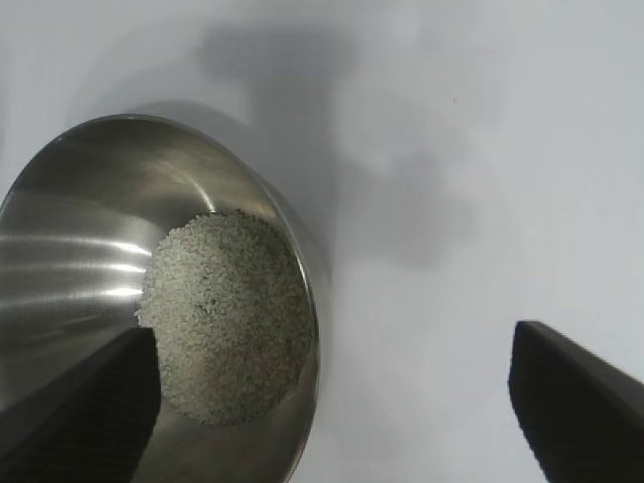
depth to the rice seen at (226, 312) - 279 mm
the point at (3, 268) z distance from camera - 234 mm
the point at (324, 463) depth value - 277 mm
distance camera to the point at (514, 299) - 253 mm
